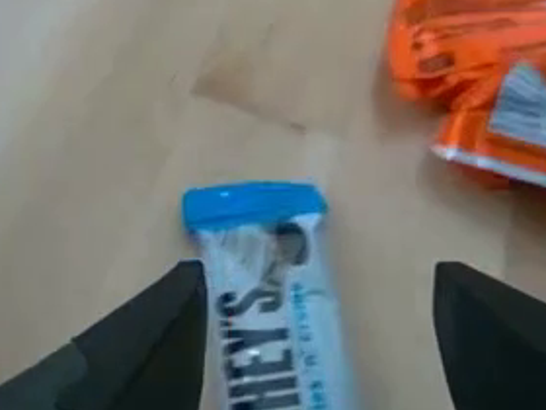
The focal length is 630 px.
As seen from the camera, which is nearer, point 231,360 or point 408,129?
point 231,360

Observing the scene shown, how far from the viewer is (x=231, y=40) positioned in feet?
0.593

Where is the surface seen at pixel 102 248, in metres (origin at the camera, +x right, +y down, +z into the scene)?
(-0.040, 0.010, 0.148)

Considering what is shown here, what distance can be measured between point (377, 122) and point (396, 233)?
33mm

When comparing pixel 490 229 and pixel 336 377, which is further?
pixel 490 229

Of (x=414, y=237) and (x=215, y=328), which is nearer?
(x=215, y=328)

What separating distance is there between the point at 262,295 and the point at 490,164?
64 mm

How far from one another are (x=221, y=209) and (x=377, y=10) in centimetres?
8.7

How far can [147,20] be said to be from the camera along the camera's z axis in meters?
0.182

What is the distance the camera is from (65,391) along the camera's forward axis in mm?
63

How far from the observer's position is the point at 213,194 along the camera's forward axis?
150mm

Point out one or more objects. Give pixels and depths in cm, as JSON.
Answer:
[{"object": "blue-and-white bar", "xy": [279, 348], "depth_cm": 13.2}]

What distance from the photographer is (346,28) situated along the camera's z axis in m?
0.186

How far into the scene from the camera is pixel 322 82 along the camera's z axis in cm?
17.6

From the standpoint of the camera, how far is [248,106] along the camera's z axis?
0.170 meters

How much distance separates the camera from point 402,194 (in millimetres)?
161

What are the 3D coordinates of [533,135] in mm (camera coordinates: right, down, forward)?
(62, -16, 150)

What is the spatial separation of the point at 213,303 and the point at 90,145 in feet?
0.184
